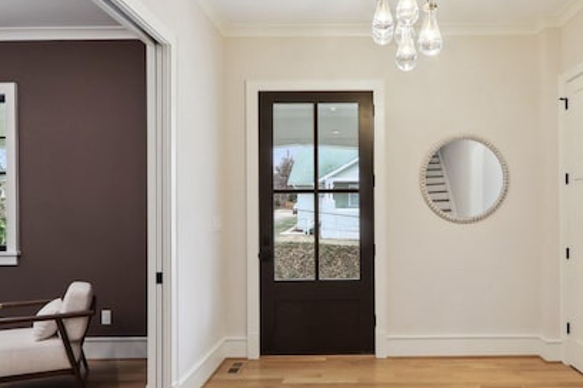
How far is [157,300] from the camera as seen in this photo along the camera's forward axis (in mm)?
2980

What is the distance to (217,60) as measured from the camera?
4.09 metres

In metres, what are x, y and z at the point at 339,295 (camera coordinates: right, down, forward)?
(0.40, 0.84, 4.09)

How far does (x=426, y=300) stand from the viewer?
13.2 feet

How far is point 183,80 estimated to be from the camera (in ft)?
10.7

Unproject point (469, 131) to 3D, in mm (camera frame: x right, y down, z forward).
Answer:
(1457, -509, 3997)

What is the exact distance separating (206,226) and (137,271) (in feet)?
3.17

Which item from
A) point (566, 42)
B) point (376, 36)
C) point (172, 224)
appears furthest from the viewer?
point (566, 42)

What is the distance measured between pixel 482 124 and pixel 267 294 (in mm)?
2244

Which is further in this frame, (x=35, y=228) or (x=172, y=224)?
(x=35, y=228)

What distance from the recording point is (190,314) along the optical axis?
334cm

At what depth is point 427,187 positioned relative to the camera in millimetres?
4029

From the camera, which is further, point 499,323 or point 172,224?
point 499,323

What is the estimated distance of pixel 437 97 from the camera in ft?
13.2

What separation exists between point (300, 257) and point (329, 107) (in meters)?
1.26

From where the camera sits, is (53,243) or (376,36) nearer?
(376,36)

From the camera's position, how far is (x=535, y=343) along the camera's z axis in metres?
3.85

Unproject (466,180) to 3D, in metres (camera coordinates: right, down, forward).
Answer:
(1.44, -0.11, 4.00)

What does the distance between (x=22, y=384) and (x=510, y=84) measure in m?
4.35

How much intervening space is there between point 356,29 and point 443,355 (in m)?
2.76

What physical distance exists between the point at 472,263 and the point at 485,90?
142cm

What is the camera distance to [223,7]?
387 cm

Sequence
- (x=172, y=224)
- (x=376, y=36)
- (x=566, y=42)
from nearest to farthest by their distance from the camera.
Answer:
(x=376, y=36)
(x=172, y=224)
(x=566, y=42)
